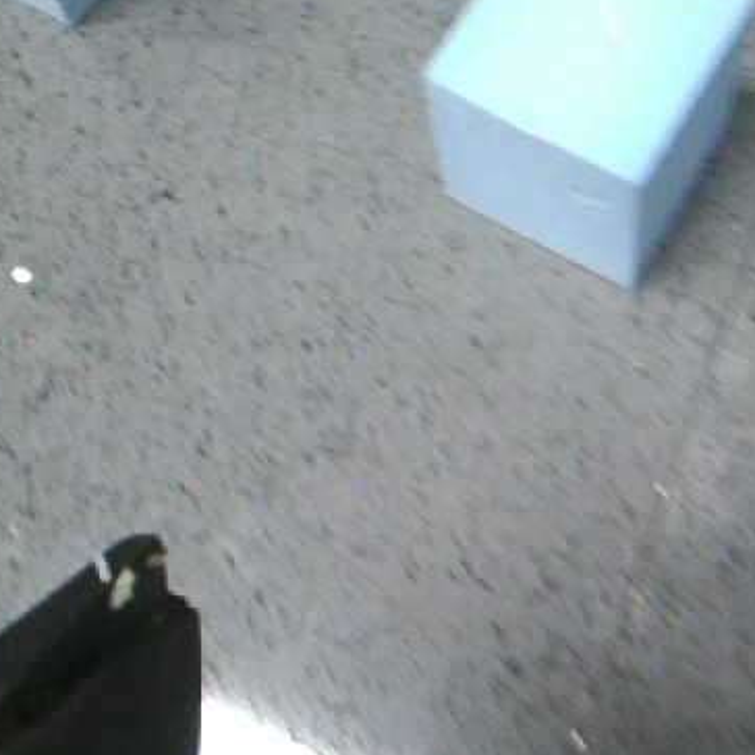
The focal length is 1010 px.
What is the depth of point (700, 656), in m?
0.244
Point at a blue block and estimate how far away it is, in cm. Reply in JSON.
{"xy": [585, 77], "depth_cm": 23.8}
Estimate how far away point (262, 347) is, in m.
0.281
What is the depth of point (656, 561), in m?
0.253
